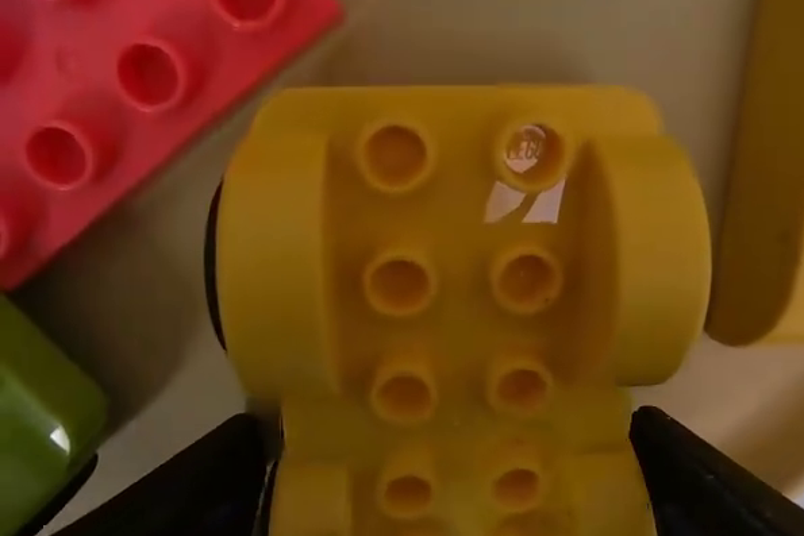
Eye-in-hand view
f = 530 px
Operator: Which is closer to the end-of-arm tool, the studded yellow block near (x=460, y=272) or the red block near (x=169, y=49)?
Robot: studded yellow block
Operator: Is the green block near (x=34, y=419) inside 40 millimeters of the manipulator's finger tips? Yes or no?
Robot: No
